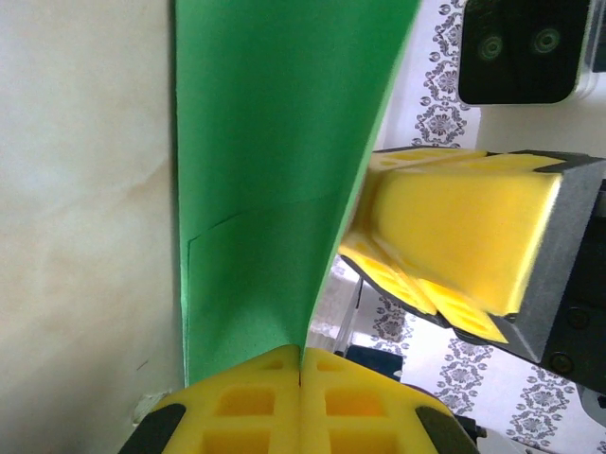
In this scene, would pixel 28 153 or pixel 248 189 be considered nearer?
pixel 28 153

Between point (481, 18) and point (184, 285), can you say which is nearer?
point (184, 285)

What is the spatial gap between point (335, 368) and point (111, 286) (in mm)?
48

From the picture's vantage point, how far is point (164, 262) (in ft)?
0.230

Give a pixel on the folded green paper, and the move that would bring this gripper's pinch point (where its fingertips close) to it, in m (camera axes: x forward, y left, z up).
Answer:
[265, 142], offset (-0.024, 0.007, 0.051)

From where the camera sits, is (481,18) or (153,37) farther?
(481,18)

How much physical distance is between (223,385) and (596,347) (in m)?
0.111

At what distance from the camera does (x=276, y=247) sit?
0.078m

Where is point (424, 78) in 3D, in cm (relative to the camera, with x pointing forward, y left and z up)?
(53.3, -18.4, 21.8)

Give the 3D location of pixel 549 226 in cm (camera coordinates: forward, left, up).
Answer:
(8.0, -5.5, 0.1)

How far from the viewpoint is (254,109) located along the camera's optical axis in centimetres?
6.6

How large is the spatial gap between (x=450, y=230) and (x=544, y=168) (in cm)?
2.7

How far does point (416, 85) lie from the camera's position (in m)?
0.538

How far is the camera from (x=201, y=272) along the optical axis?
0.077 m

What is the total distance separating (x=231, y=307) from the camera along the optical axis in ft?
0.275

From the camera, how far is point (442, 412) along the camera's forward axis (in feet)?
0.205

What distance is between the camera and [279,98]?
0.066 m

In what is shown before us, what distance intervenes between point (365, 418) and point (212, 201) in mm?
47
